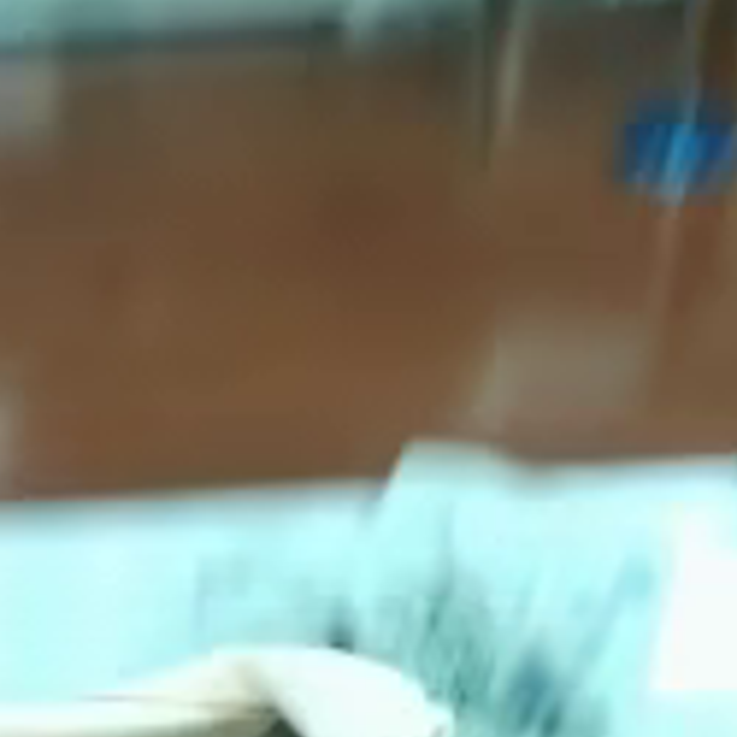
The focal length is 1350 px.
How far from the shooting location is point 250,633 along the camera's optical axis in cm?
84.2

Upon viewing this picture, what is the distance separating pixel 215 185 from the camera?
48.40 inches

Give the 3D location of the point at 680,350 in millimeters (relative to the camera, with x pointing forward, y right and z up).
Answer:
(1041, 237, 13)

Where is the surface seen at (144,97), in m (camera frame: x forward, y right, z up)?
(1.347, -0.221, 0.266)

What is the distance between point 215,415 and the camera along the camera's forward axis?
100.2 centimetres

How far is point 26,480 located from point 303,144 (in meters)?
0.469

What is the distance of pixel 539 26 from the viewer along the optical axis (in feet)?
4.655

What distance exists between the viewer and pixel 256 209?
3.936 ft

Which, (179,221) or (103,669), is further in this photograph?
(179,221)

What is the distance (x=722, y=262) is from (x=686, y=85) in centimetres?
28.0

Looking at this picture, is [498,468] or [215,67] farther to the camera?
[215,67]

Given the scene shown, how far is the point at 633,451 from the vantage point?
0.963m

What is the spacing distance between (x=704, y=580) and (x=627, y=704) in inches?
4.48

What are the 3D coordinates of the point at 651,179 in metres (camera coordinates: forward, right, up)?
(1.218, 0.248, 0.165)

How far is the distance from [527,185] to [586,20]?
0.289 metres

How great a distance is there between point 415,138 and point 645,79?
24.1 centimetres

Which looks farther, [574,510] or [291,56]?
[291,56]

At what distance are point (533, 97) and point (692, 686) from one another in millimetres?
688

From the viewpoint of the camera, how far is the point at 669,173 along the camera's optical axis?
48.14 inches

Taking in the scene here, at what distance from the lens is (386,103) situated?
1.327 m

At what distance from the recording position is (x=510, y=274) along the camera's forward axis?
1.119 metres
